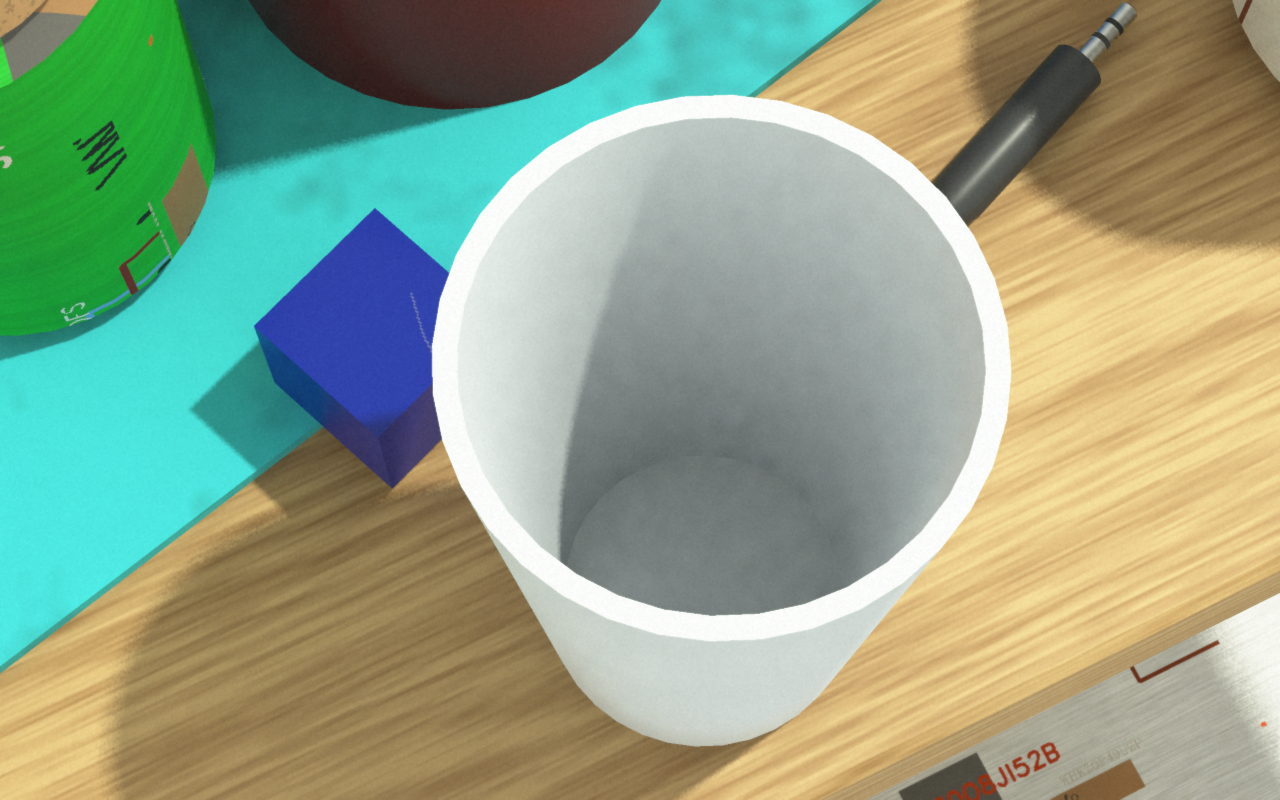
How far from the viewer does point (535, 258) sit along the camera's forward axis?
1.188 ft

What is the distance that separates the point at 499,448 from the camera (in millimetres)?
374

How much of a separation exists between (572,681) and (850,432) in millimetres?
63

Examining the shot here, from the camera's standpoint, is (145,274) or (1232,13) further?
(1232,13)

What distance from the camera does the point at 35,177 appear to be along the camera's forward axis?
0.399 metres

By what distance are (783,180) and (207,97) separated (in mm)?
128

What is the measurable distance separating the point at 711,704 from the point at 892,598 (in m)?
0.049

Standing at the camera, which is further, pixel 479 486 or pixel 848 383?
pixel 848 383

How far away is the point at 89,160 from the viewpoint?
0.405m

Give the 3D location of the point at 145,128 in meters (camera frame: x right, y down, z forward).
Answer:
(-0.072, -0.040, 0.414)

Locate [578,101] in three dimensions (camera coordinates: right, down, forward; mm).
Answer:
(-10, -49, 468)

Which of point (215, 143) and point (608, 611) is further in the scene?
point (215, 143)

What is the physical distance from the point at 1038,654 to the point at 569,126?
11.5 cm

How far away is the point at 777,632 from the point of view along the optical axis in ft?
1.083

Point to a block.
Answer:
[363, 346]

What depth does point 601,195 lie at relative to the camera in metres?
0.362

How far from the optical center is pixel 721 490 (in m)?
0.446

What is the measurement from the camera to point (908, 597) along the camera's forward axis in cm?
44.4
